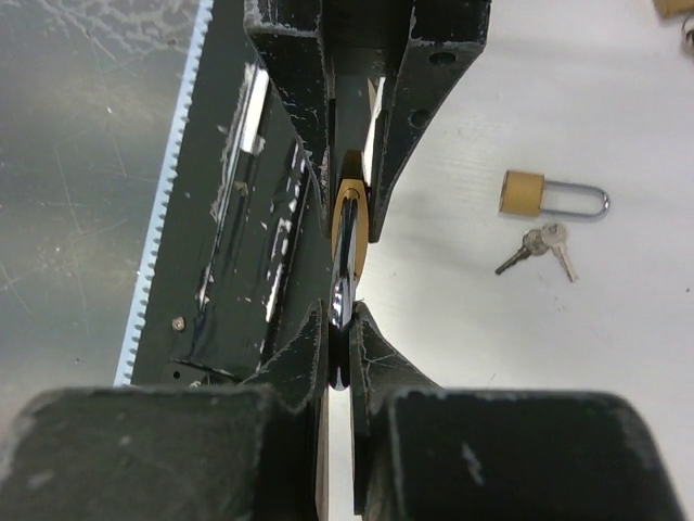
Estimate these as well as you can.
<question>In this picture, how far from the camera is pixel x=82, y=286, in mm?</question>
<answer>The depth is 375 millimetres.</answer>
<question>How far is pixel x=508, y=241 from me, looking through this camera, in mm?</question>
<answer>The depth is 310 millimetres.</answer>
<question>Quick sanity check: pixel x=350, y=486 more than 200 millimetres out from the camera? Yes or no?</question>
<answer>yes</answer>
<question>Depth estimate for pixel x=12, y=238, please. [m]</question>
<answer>0.392 metres from the camera.</answer>
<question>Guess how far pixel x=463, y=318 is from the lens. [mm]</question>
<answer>Roughly 314 millimetres from the viewpoint.</answer>
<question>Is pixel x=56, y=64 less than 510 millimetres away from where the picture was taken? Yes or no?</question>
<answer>yes</answer>
